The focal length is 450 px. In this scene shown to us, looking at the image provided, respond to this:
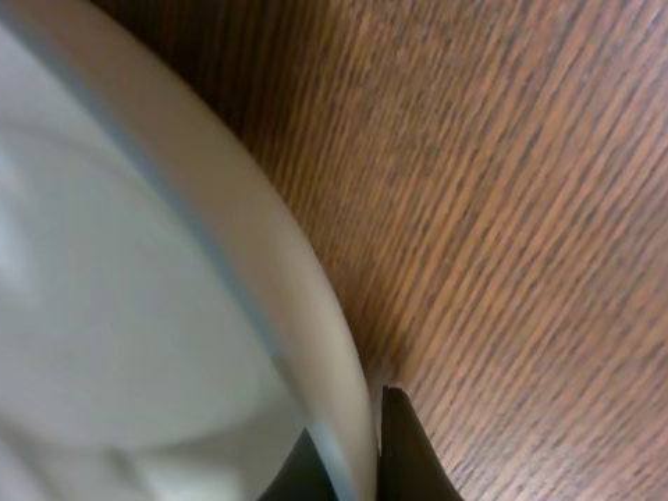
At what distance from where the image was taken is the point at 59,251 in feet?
0.328

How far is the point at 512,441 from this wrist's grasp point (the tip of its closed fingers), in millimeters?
36

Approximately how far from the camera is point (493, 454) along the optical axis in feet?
0.328

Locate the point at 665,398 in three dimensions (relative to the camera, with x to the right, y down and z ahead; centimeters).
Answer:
(6.3, 2.8, 8.3)

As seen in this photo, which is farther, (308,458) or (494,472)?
(494,472)

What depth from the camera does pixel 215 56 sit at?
0.270 ft

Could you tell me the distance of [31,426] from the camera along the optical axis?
0.135 metres

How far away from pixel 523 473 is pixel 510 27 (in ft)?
0.302

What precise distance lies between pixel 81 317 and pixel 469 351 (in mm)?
89

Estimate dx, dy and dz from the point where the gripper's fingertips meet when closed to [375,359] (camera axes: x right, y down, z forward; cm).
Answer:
(0.5, -1.1, 0.4)

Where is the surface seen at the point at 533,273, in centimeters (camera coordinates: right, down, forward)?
(3.7, 0.4, 8.1)

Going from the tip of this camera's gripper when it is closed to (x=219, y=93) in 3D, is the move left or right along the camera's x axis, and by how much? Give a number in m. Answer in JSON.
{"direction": "left", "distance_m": 0.025}

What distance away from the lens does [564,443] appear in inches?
3.67

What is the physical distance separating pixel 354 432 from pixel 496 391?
1.56 inches

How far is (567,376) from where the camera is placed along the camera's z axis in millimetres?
87

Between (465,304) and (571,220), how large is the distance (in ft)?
0.081

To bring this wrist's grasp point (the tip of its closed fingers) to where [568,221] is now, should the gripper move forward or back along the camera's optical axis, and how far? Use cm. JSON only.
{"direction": "back", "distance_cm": 1.9}

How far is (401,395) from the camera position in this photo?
0.086 metres

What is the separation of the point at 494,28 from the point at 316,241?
0.049 meters

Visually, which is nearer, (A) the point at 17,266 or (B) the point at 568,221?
(B) the point at 568,221

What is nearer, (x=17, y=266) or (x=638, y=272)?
(x=638, y=272)

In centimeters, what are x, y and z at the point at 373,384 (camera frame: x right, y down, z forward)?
(0.9, 3.0, 10.2)

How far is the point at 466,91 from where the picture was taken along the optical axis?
72 mm

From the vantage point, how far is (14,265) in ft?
0.350

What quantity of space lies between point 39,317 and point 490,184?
0.358 feet
